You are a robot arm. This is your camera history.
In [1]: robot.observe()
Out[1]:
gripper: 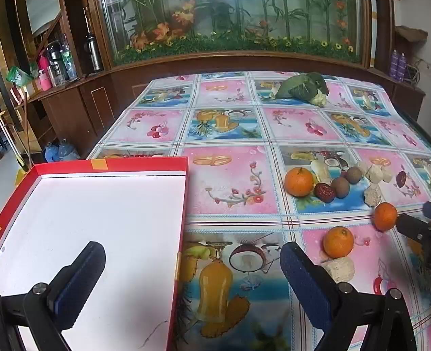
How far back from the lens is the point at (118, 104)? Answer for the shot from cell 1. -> 1352 millimeters
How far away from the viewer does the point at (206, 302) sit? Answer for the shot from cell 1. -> 153 millimeters
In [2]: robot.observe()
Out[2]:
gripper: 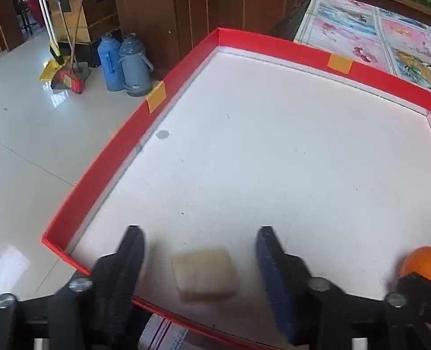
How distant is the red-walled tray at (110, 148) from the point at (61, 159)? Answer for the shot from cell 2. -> 1324 millimeters
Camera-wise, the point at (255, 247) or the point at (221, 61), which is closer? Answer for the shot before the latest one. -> the point at (255, 247)
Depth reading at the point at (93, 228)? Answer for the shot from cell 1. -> 200 millimeters
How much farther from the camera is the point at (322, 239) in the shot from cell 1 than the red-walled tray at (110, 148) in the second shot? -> 36 millimeters
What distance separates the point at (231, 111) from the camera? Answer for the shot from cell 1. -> 419 millimeters
